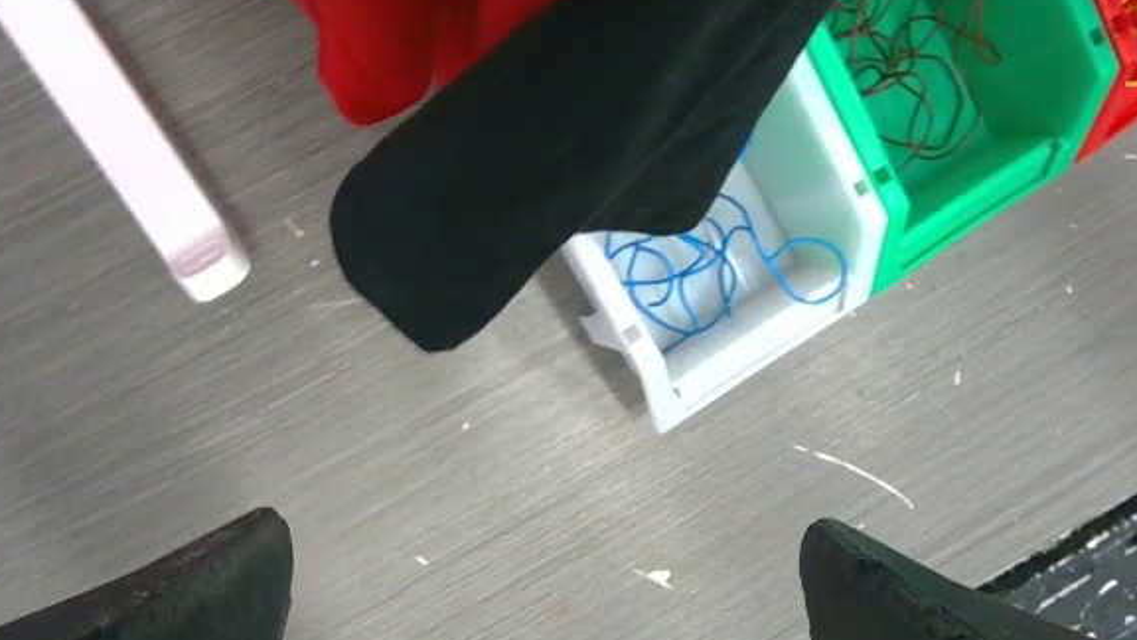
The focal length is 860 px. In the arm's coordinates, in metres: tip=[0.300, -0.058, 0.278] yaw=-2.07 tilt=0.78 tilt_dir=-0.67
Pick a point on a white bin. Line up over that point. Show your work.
White bin: pixel (798, 180)
Spot straight below the gripper: (458, 398)
Offset right in the picture ≈ 0.147 m
Offset up in the picture ≈ 0.098 m
Picture right, in the arm's axes = (cos(yaw), sin(yaw)) = (cos(-2.07), sin(-2.07)) = (-0.479, -0.878)
Picture up, in the arm's axes = (-sin(yaw), cos(yaw)) = (0.878, -0.479)
Move = offset right × picture right + offset up × picture up = 0.147 × (-0.479, -0.878) + 0.098 × (0.878, -0.479) = (0.016, -0.176) m
Goal = tip + move = (0.300, -0.058) + (0.016, -0.176) = (0.316, -0.234) m
Length of the move = √(0.016² + (-0.176)²) = 0.177 m
Lined up to begin with (within 0.02 m)? 0.177 ≥ 0.02, so no
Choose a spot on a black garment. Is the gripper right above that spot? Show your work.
Black garment: pixel (646, 66)
Spot straight below the gripper: (458, 398)
Offset right in the picture ≈ 0.026 m
Offset up in the picture ≈ 0.087 m
Picture right, in the arm's axes = (cos(yaw), sin(yaw)) = (cos(-2.07), sin(-2.07)) = (-0.479, -0.878)
Picture up, in the arm's axes = (-sin(yaw), cos(yaw)) = (0.878, -0.479)
Move = offset right × picture right + offset up × picture up = 0.026 × (-0.479, -0.878) + 0.087 × (0.878, -0.479) = (0.064, -0.065) m
Goal = tip + move = (0.300, -0.058) + (0.064, -0.065) = (0.364, -0.123) m
Length of the move = √(0.064² + (-0.065)²) = 0.091 m
Lined up (within 0.02 m)? 0.091 ≥ 0.02, so no
